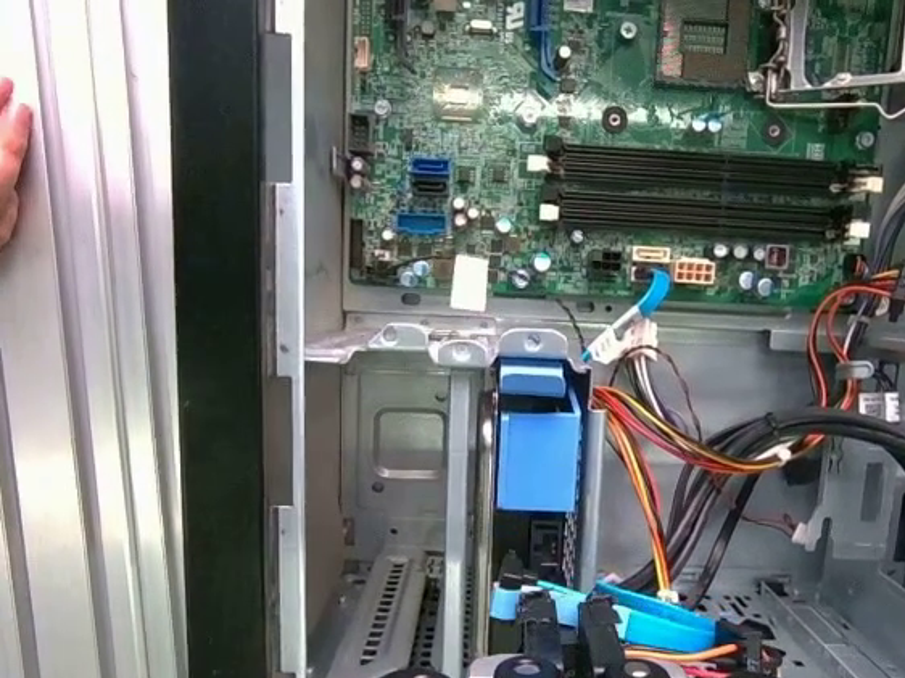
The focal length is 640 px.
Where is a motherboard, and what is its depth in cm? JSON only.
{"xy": [588, 145], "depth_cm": 29.3}
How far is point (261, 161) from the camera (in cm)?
14.2
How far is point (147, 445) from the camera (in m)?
0.33
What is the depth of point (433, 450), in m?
0.33
